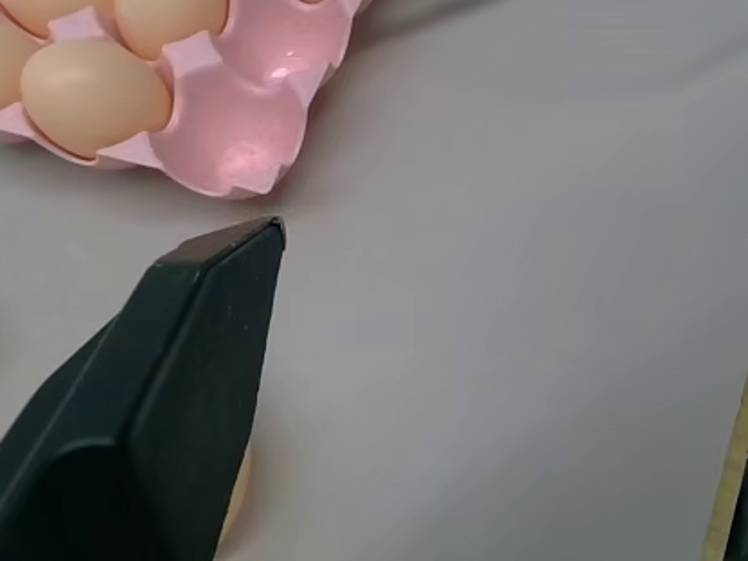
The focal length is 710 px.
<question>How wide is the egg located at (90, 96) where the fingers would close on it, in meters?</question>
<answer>0.039 m</answer>
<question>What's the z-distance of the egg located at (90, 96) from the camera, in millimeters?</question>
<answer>216 mm</answer>
